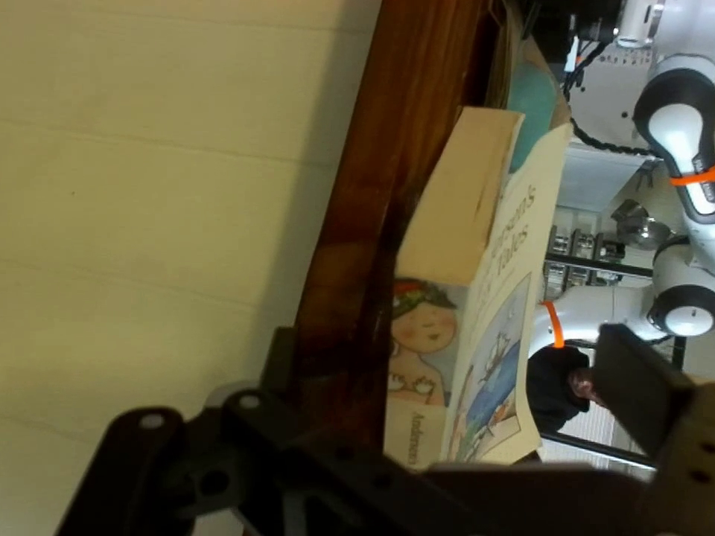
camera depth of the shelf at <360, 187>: 22.4cm
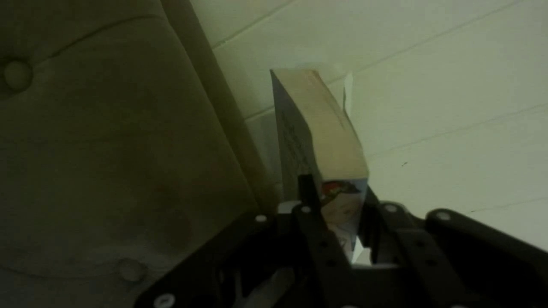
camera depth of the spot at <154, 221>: 22.5cm
